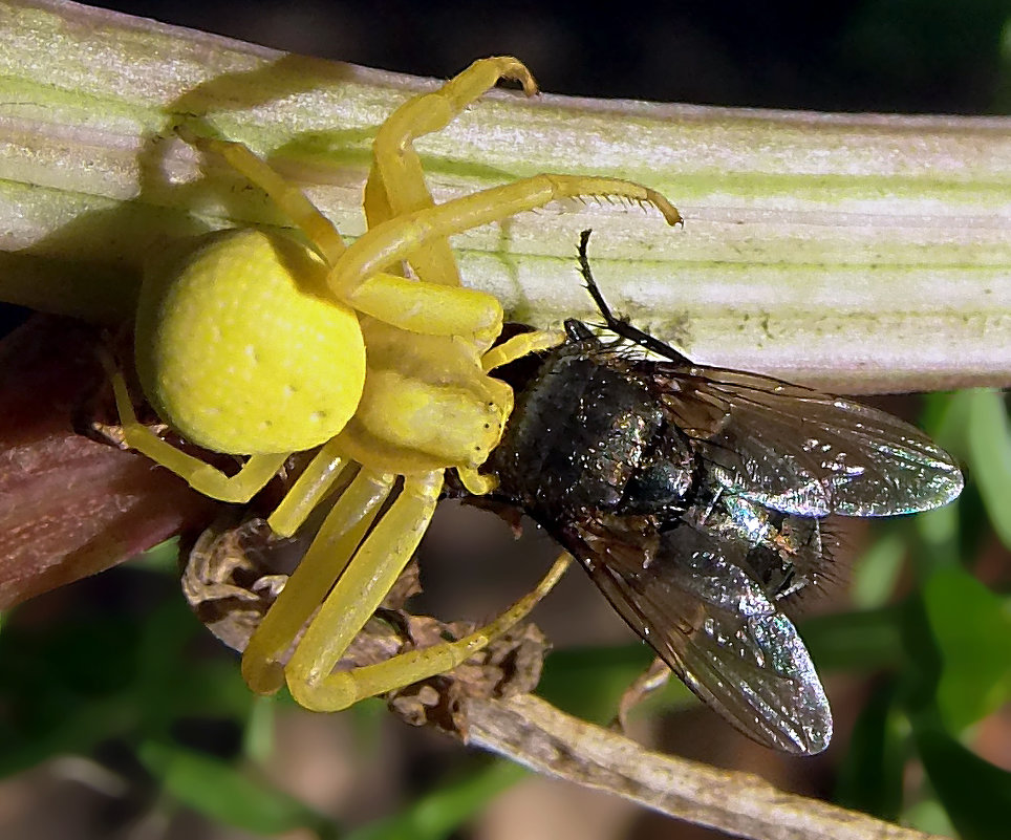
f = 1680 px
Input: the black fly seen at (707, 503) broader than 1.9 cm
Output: Nope.
